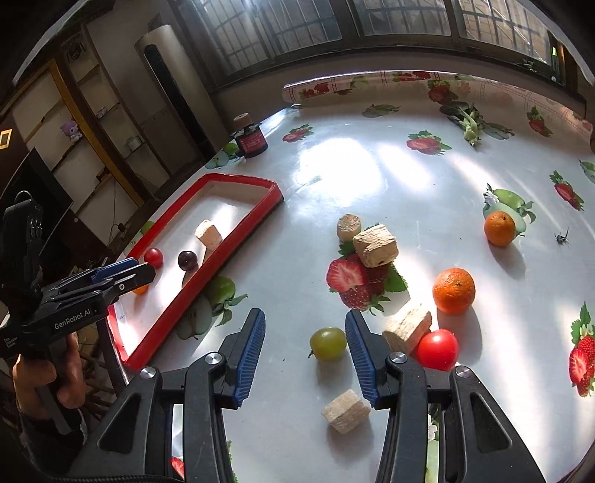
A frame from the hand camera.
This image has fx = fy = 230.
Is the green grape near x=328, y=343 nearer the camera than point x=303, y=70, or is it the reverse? The green grape near x=328, y=343
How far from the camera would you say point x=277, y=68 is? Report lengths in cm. 122.3 cm
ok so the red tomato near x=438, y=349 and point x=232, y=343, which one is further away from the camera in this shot The red tomato near x=438, y=349
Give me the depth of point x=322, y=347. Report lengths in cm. 15.5 cm
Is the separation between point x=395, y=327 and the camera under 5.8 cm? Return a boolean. False
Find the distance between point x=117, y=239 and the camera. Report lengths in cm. 154.5 cm
